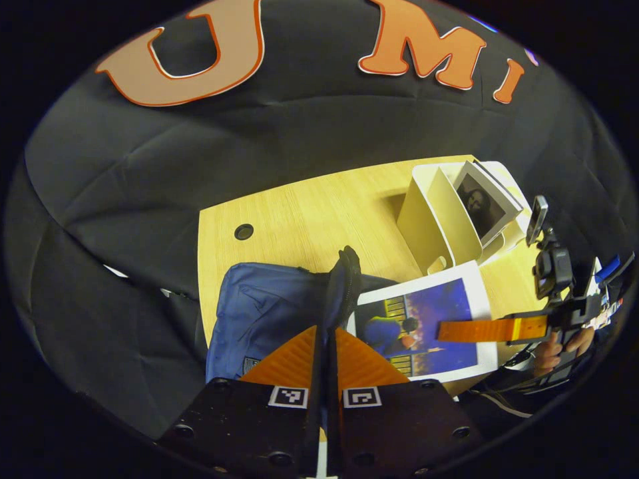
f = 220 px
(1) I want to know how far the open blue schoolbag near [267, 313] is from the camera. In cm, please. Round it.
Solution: 32 centimetres.
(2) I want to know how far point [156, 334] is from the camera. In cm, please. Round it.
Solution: 47 centimetres.
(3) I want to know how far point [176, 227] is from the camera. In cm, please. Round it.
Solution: 56 centimetres.
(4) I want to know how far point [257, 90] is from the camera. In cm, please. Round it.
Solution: 31 centimetres.
